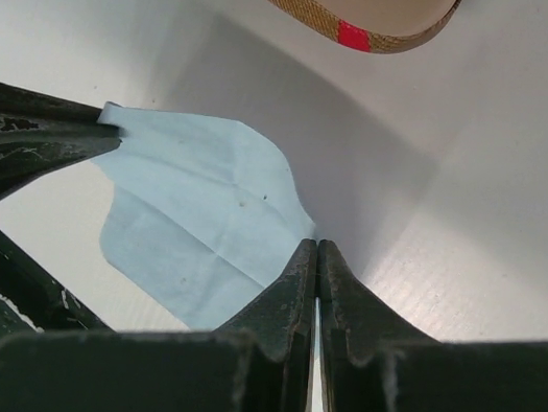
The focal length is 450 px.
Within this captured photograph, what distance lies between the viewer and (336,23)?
125 millimetres

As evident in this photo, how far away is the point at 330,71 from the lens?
183 millimetres

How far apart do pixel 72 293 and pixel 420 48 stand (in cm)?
24.0

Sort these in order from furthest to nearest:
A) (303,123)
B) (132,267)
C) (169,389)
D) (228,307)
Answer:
(132,267) > (228,307) > (303,123) > (169,389)

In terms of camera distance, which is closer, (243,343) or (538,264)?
(243,343)

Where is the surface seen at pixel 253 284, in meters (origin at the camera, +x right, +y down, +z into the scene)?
(-0.010, 0.038, 0.223)

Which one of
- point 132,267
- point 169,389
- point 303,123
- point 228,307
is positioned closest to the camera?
point 169,389

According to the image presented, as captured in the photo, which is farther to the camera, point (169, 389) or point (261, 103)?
point (261, 103)

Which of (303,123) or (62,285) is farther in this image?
(62,285)

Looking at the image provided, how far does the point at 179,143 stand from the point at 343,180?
6.9 cm

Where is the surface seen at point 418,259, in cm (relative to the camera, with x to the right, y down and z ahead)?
(6.0, 2.2, 18.3)

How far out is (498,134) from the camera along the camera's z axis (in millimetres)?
159

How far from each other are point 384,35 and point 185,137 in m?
0.090

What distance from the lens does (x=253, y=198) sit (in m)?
0.199

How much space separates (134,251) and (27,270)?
0.108 metres

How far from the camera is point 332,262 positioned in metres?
0.118

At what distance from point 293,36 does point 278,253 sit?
0.096 m

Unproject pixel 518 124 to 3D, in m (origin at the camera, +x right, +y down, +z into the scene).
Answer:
(0.089, -0.030, 0.155)

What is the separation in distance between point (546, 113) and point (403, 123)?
0.169ft

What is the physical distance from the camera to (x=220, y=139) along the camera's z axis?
0.175 metres

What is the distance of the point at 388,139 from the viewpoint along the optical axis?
177 millimetres

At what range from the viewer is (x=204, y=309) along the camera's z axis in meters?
0.240

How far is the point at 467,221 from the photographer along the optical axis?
0.170 metres
